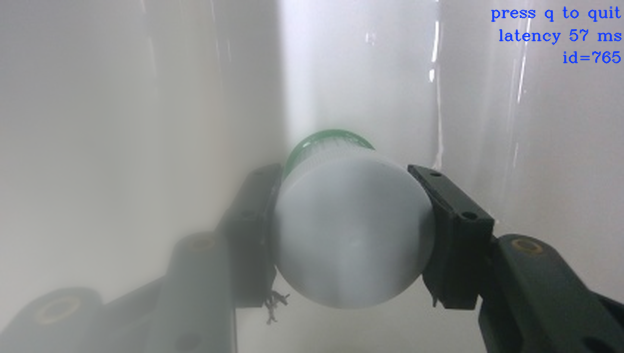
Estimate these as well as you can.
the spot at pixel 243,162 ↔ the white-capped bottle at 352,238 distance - 4 inches
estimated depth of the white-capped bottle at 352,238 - 3 inches
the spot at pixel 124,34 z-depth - 6 inches
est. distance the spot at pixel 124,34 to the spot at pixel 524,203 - 9 inches
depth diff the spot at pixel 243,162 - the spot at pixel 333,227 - 4 inches
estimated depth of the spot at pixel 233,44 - 6 inches
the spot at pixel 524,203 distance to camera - 7 inches
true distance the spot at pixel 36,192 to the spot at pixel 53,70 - 3 inches
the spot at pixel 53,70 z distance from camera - 6 inches
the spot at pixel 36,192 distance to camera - 7 inches
